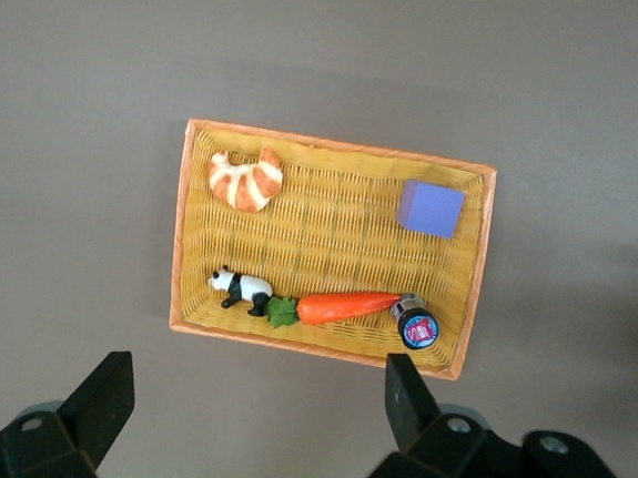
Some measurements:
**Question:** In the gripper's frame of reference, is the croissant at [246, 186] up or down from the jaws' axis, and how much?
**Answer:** up: 0.066 meters

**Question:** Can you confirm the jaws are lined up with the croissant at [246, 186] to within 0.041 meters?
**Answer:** no

